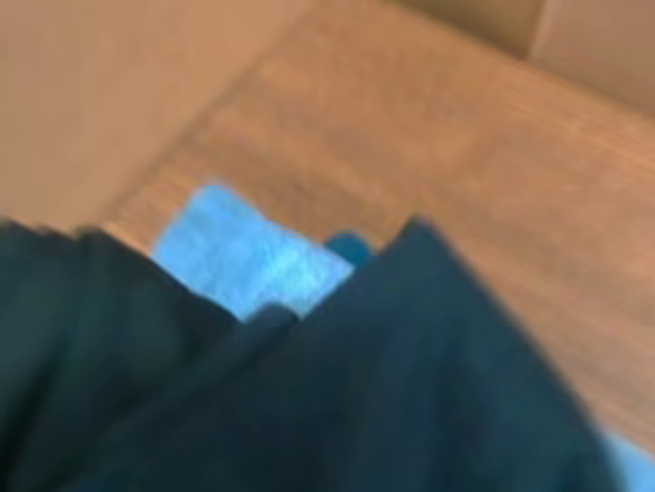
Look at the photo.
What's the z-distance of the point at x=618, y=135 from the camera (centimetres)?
37.4 cm
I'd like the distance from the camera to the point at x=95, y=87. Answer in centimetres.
31.3 cm
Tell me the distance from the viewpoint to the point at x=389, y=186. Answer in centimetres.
36.4 cm
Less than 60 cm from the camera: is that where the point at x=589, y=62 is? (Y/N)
Y
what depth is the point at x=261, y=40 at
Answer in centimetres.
40.3 cm
